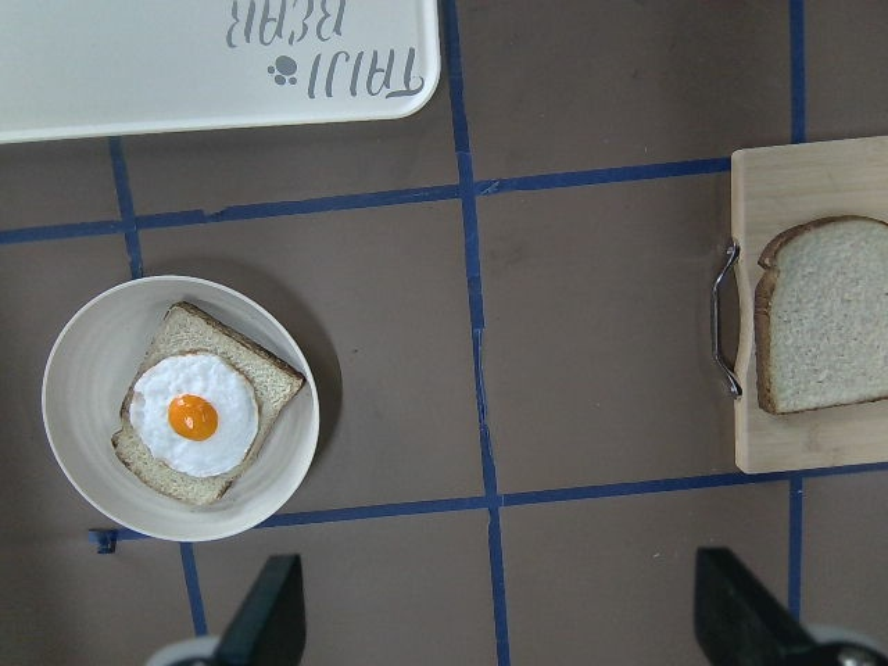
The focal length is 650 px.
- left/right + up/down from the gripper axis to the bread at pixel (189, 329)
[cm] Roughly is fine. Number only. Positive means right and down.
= [-20, -3]
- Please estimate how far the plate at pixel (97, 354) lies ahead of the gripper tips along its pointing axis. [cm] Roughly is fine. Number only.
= 31
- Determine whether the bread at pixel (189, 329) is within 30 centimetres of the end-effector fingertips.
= no
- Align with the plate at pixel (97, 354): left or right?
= left
